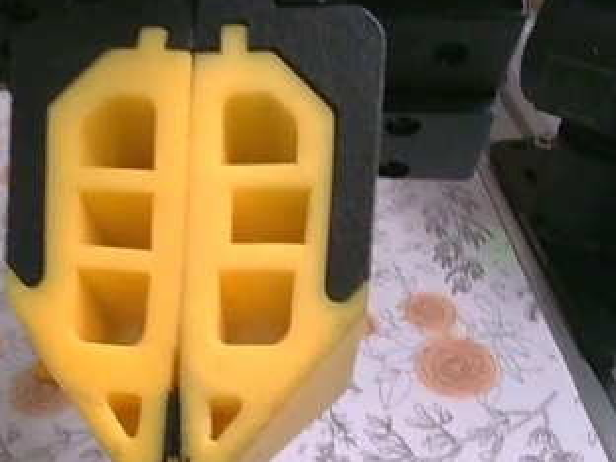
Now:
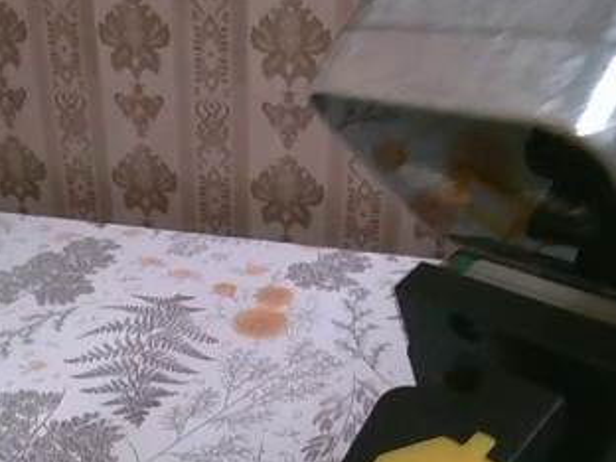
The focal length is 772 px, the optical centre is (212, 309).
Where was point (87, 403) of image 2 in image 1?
out of view
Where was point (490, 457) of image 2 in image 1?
moved
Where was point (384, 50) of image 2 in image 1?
moved
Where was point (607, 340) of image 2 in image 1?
moved
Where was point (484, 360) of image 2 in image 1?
moved
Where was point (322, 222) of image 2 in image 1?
hidden
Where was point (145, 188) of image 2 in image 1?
out of view
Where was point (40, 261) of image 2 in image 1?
out of view
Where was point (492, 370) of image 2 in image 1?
moved
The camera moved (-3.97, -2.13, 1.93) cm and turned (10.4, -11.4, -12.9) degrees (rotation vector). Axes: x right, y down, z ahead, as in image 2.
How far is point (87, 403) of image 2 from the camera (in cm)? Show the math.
Match in image 1: out of view, so can't triangulate
Depth: about 47.9 cm
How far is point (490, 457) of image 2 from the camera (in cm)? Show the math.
Match in image 1: it moved, so can't triangulate
Depth: about 11.9 cm
